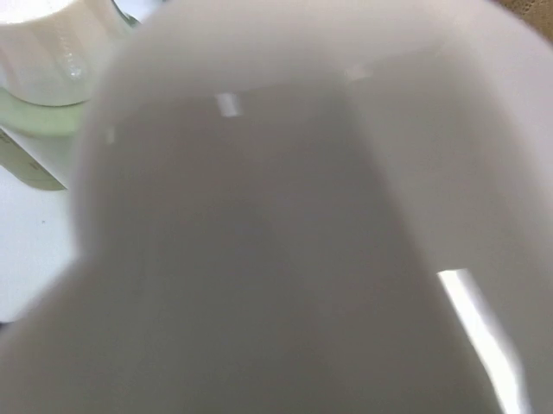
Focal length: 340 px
For this image, is point [39, 300] less than 30 cm away from the camera? Answer in JSON.

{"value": true}

For this image, is point [85, 40] less than 7 cm away from the camera? Answer in JSON.

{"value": false}

For this image, is point [94, 66] less than 6 cm away from the camera? Answer in JSON.

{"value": false}

For this image, is point [65, 258] less than 50 cm away from the camera? Answer in JSON.

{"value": true}

For this image, is point [100, 48] less than 30 cm away from the camera? Answer in JSON.

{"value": true}

For this image, is point [90, 94] less than 20 cm away from the camera? Answer in JSON.

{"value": true}

If I'm looking through this camera, how far away is point [30, 290], in cm? Answer in JSON.

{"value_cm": 20.7}

